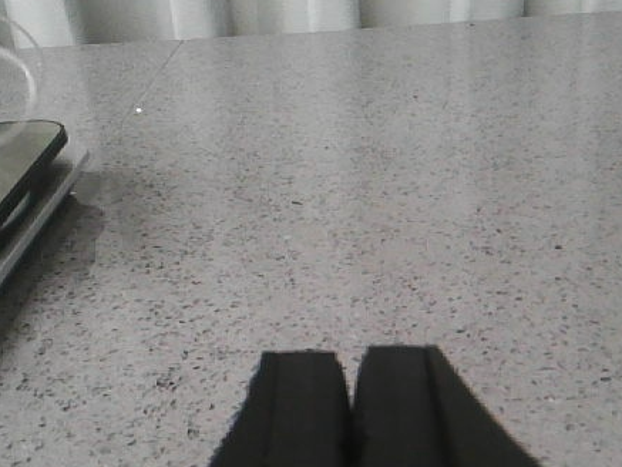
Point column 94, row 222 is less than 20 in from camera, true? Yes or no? yes
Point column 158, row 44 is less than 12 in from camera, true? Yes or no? no
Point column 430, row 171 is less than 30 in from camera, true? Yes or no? yes
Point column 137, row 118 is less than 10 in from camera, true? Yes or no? no
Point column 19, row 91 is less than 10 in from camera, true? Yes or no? no
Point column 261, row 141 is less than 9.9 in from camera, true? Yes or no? no
